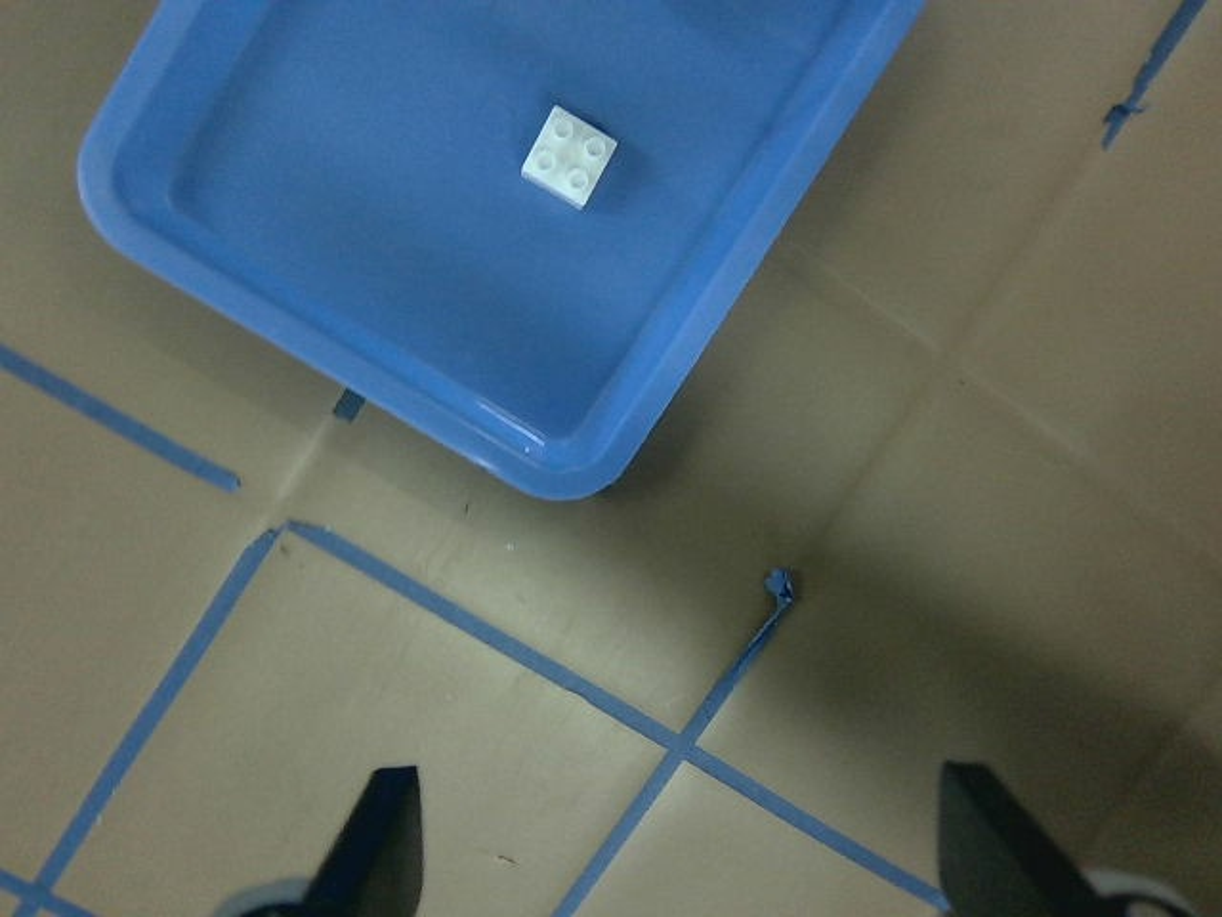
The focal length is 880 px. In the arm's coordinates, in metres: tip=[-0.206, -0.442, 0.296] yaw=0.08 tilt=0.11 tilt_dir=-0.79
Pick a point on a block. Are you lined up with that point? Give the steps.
Block: at (569, 153)
Where the gripper would land: (602, 472)
Offset right in the image ≈ -0.013 m
Offset up in the image ≈ 0.150 m
Image right, in the arm's axes = (cos(yaw), sin(yaw)) = (cos(0.08), sin(0.08)) = (0.997, 0.080)
Image up, in the arm's axes = (-sin(yaw), cos(yaw)) = (-0.080, 0.997)
Move = offset right · image right + offset up · image up = -0.013 · (0.997, 0.080) + 0.150 · (-0.080, 0.997) = (-0.025, 0.149) m
Goal = tip + move = (-0.206, -0.442) + (-0.025, 0.149) = (-0.231, -0.293) m
Length of the move = √((-0.025)² + 0.149²) = 0.151 m
Lined up (within 0.02 m)? 0.151 ≥ 0.02, so no
